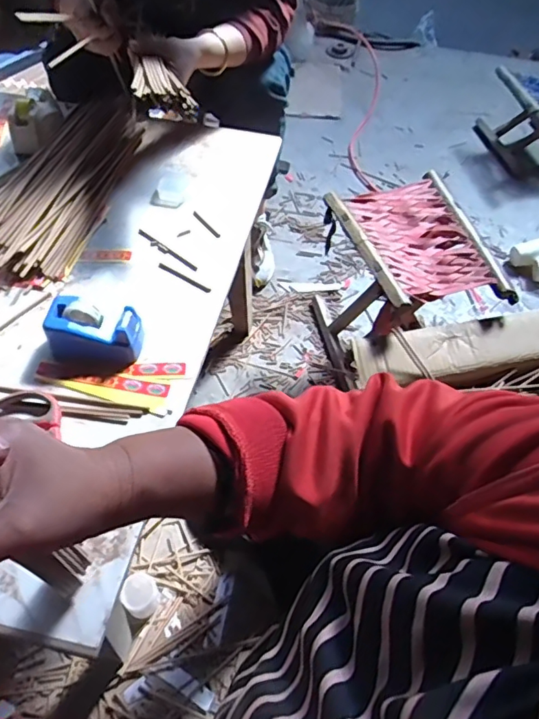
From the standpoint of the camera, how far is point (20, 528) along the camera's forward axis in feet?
0.789

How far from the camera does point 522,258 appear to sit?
1316mm

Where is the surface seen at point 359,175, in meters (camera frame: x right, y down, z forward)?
(0.260, -0.533, 1.523)

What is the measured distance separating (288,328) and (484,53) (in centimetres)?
156.7

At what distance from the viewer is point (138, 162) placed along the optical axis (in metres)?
0.812

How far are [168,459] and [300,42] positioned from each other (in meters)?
1.880

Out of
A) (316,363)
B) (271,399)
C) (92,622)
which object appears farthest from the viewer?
(316,363)

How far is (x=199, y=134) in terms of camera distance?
0.877 meters

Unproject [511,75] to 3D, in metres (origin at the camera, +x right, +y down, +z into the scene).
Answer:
(0.726, -0.854, 1.578)

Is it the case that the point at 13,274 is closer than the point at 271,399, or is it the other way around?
the point at 271,399

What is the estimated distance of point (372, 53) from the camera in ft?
6.100

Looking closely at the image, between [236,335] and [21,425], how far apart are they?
91.0 cm

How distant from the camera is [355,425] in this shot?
0.338 meters

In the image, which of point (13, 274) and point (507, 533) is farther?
point (13, 274)

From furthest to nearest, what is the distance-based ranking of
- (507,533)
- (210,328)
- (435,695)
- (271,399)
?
(210,328) > (271,399) > (507,533) > (435,695)

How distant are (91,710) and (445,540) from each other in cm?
74.1

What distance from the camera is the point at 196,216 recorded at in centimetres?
75.2

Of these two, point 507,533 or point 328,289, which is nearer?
point 507,533

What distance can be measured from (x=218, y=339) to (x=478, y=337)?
1.777ft

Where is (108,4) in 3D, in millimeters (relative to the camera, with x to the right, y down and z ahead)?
(-219, -481, 712)

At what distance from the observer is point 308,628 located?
28.5 centimetres

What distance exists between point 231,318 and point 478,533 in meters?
0.952

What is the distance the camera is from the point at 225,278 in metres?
0.670
